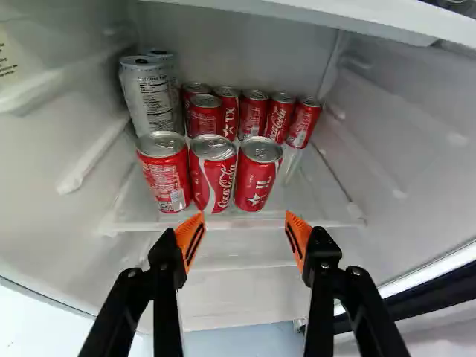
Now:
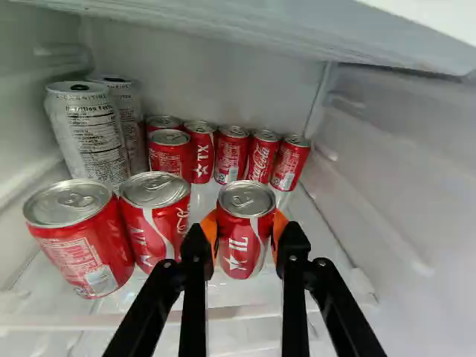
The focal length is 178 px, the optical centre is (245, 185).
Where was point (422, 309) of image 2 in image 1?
[397, 223]
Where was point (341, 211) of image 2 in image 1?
[344, 161]
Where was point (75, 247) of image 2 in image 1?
[169, 172]
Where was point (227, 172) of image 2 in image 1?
[249, 131]
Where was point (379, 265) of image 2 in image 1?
[370, 197]
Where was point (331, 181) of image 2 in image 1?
[338, 137]
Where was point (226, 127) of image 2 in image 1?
[249, 91]
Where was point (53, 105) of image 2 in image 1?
[127, 76]
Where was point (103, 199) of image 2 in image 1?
[180, 144]
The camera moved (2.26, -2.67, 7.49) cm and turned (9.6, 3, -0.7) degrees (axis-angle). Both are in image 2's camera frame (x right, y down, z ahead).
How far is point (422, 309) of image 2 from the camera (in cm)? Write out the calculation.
Match in image 1: (397, 223)
Lens distortion: too large to triangulate
Estimated depth ≈ 16.7 cm
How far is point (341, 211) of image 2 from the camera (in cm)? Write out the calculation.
Match in image 1: (344, 161)
Lens distortion: small
With the camera's turn undone = (344, 161) rotated by (-9.6, -3, 0.7) degrees = (332, 192)
Parallax in y = 192 − 211 = -19 px
Pixels from centre = 192 − 185 = 7 px
Depth = (focal length × move down − pixels from centre × move ahead) / parallax = (178 × (-2.67) − 7 × 7.49) / (-19) = (-475.26 − 52.43) / (-19) = -527.69 / (-19) = 27.8 cm
